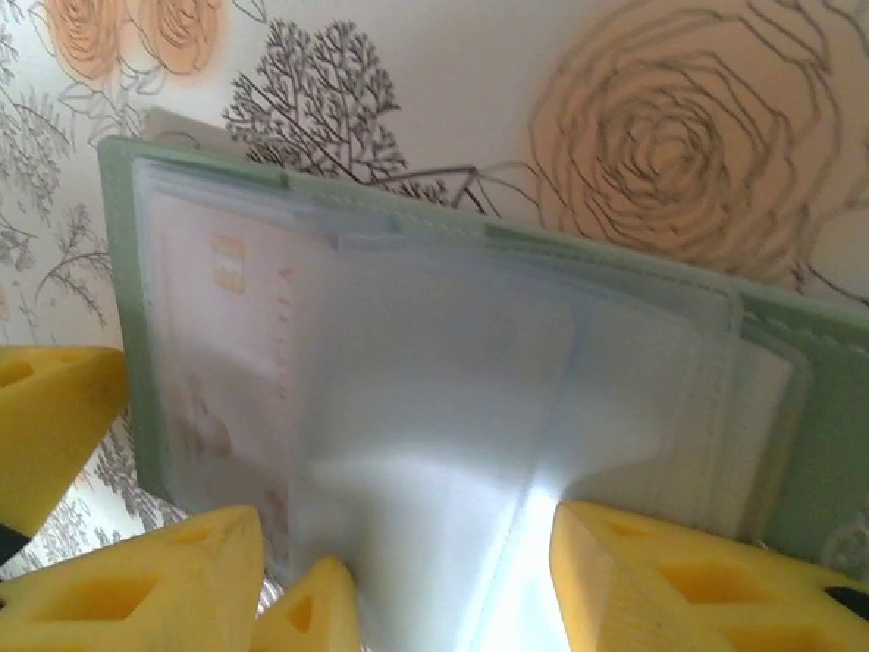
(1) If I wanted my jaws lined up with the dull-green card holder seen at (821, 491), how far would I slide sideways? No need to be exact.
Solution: Probably 2 inches right.
